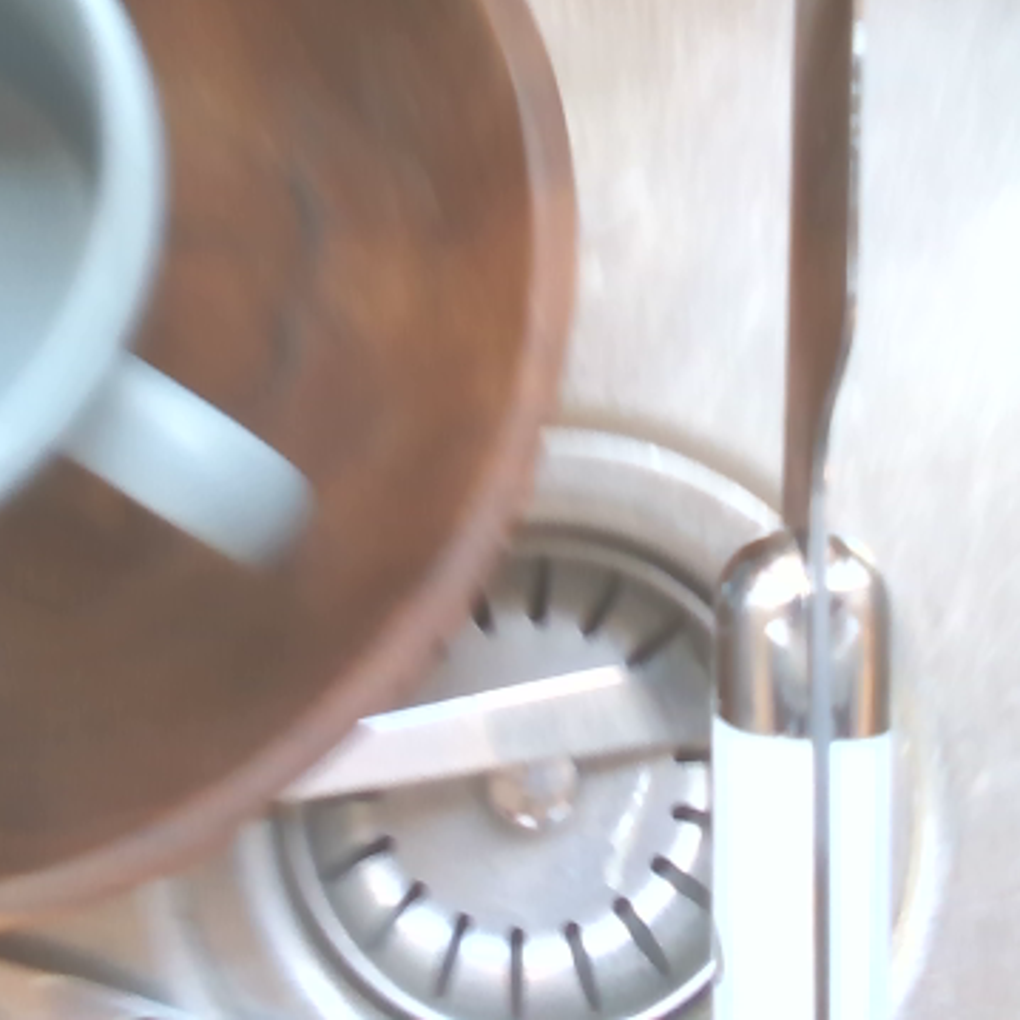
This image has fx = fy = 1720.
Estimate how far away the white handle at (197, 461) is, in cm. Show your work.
Actual size ≈ 1.3 cm
Edge pixels: (161, 516), (227, 417)
Size in the image = √((227 - 161)² + (516 - 417)²) = 119 px
Distance from the camera = focal length × actual size / size in the image = 1720 × 1.3 / 119 = 18.8 cm
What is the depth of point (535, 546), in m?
0.274
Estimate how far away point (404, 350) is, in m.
0.256
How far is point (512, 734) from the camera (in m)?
0.272
